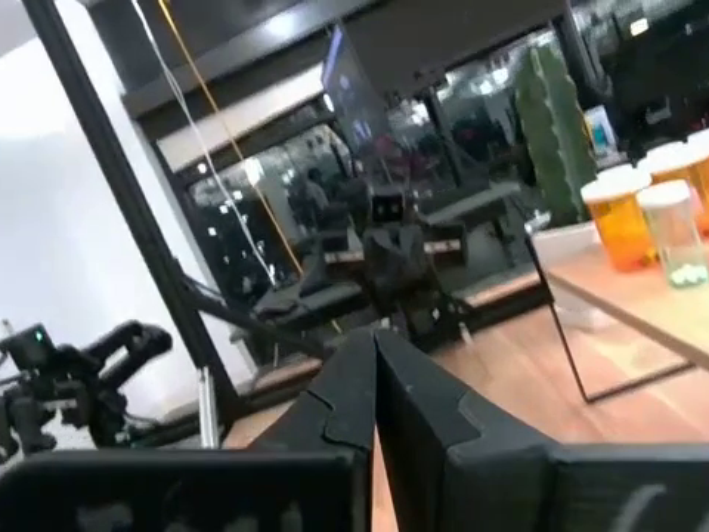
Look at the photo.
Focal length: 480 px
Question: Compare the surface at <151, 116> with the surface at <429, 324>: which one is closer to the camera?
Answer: the surface at <429, 324>

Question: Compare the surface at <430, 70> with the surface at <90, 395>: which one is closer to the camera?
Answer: the surface at <90, 395>

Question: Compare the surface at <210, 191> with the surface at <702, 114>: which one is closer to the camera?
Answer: the surface at <702, 114>

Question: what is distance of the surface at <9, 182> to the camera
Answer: ~2.68 meters

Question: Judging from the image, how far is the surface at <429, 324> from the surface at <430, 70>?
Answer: ~3.17 meters

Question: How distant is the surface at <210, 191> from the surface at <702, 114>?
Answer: ~3.12 meters

